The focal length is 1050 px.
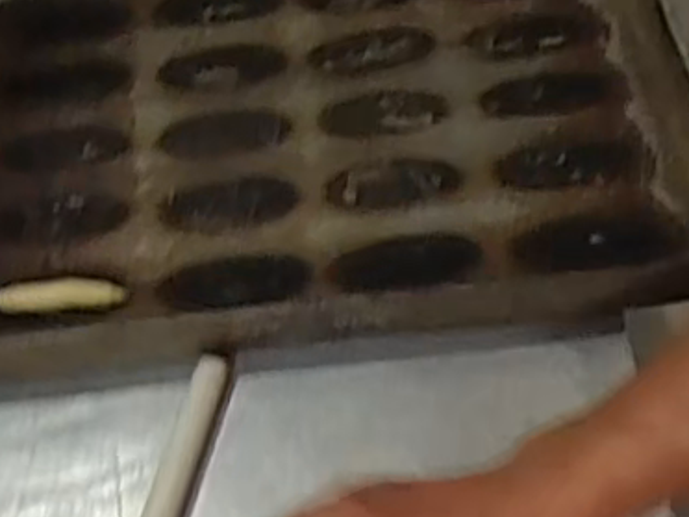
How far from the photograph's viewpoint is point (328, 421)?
0.62m

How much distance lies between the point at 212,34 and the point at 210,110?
67 mm

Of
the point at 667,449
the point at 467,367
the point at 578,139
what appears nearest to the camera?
the point at 667,449

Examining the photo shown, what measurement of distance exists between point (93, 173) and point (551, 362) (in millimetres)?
329

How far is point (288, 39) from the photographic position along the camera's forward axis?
771mm

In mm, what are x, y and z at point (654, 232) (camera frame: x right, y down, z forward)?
(196, -17, 666)

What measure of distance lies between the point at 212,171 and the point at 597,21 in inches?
12.01

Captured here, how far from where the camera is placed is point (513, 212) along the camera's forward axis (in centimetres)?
68.0

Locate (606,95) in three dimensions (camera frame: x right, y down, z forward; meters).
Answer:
(0.184, -0.115, 0.737)

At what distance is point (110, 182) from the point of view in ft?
2.32

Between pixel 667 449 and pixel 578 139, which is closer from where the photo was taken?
pixel 667 449

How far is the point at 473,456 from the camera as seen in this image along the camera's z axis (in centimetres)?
62.0

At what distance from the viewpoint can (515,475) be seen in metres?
0.45

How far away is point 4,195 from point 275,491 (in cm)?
27.4

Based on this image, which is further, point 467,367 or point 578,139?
point 578,139

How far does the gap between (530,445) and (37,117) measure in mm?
444

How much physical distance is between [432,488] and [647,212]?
1.006 ft

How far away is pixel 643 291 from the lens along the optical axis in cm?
63.2

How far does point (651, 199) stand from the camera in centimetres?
68.9

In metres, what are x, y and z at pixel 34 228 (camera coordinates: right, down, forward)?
(-0.205, -0.020, 0.686)

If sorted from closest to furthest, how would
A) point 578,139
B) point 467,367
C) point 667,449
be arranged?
point 667,449, point 467,367, point 578,139

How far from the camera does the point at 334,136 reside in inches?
28.34
